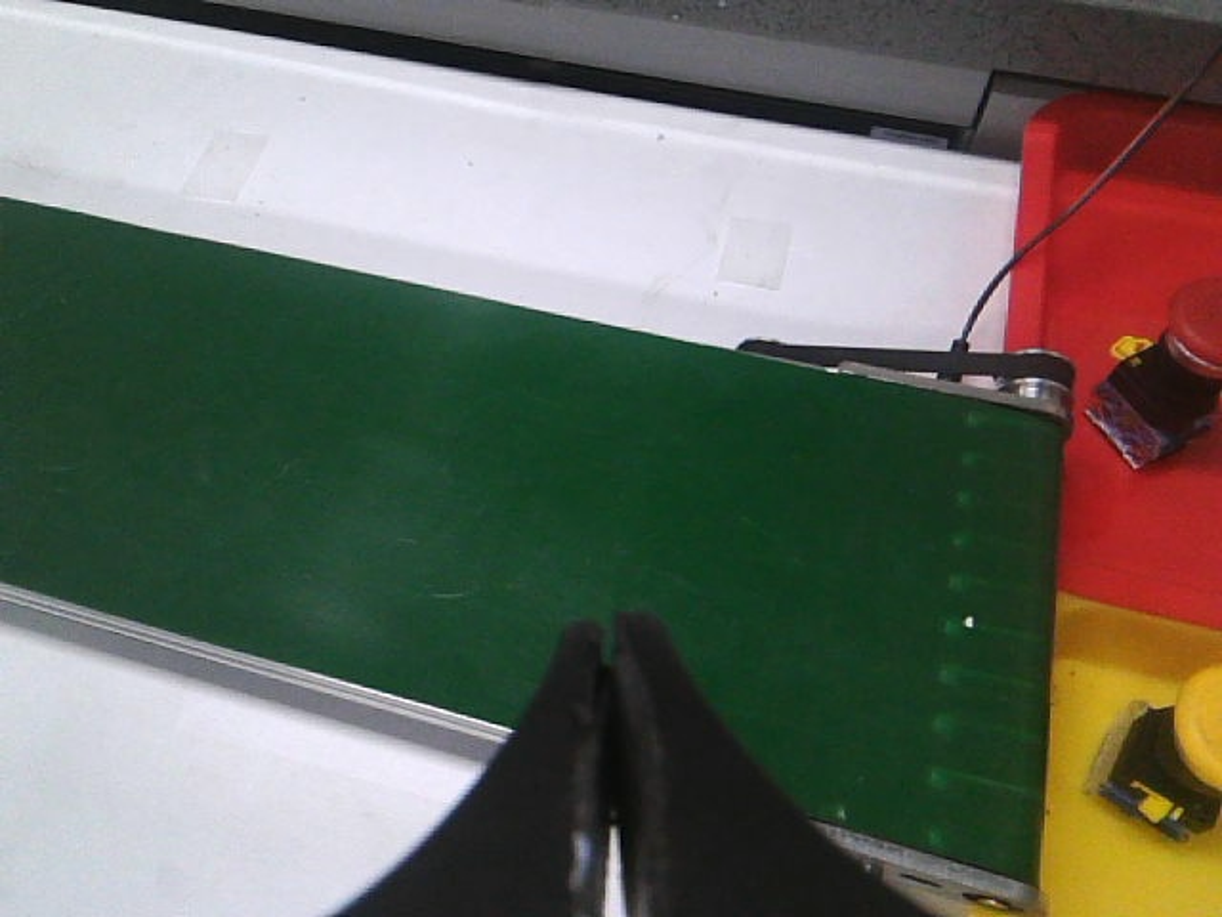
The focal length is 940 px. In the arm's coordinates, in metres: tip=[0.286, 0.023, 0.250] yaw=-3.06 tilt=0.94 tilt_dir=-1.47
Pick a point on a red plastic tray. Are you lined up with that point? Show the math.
Red plastic tray: at (1138, 530)
Where the gripper would land if lowered vertically: (643, 888)
Gap right in the picture ≈ 0.195 m
Gap up in the picture ≈ 0.133 m
Picture right, in the arm's axes = (cos(yaw), sin(yaw)) = (cos(-3.06), sin(-3.06)) = (-0.997, -0.082)
Picture up, in the arm's axes = (-sin(yaw), cos(yaw)) = (0.082, -0.997)
Move = gap right * picture right + gap up * picture up = 0.195 * (-0.997, -0.082) + 0.133 * (0.082, -0.997) = (-0.184, -0.149) m
New position = tip + move = (0.286, 0.023) + (-0.184, -0.149) = (0.102, -0.126) m
Length of the move = sqrt((-0.184)^2 + (-0.149)^2) = 0.237 m
Lined up (within 0.02 m)? 0.237 >= 0.02, so no
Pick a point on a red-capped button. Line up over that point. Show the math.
Red-capped button: at (1194, 325)
Where the gripper would land if lowered vertically: (643, 888)
Gap right in the picture ≈ 0.196 m
Gap up in the picture ≈ 0.174 m
Picture right, in the arm's axes = (cos(yaw), sin(yaw)) = (cos(-3.06), sin(-3.06)) = (-0.997, -0.082)
Picture up, in the arm's axes = (-sin(yaw), cos(yaw)) = (0.082, -0.997)
Move = gap right * picture right + gap up * picture up = 0.196 * (-0.997, -0.082) + 0.174 * (0.082, -0.997) = (-0.181, -0.190) m
New position = tip + move = (0.286, 0.023) + (-0.181, -0.190) = (0.105, -0.167) m
Length of the move = sqrt((-0.181)^2 + (-0.190)^2) = 0.262 m
Lined up before moving (within 0.02 m)? 0.262 >= 0.02, so no
